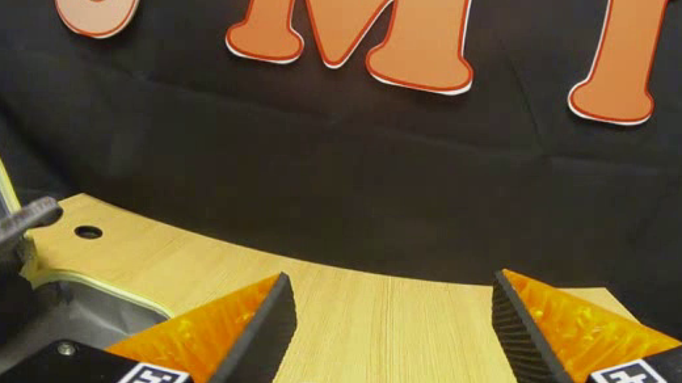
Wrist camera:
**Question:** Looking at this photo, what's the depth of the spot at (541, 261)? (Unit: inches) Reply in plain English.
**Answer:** The camera sees the spot at (541, 261) at a depth of 26.2 inches.

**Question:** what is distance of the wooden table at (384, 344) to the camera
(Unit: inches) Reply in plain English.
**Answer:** In camera coordinates, the wooden table at (384, 344) has a depth of 21.7 inches.

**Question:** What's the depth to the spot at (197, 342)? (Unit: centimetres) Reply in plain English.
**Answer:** In camera coordinates, the spot at (197, 342) has a depth of 11.1 centimetres.

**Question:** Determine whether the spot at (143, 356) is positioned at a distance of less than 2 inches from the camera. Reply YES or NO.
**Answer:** NO

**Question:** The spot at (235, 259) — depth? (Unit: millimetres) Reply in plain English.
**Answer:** Seen from the camera, the spot at (235, 259) lies at a depth of 705 millimetres.

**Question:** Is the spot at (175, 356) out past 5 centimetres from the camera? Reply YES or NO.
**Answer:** YES

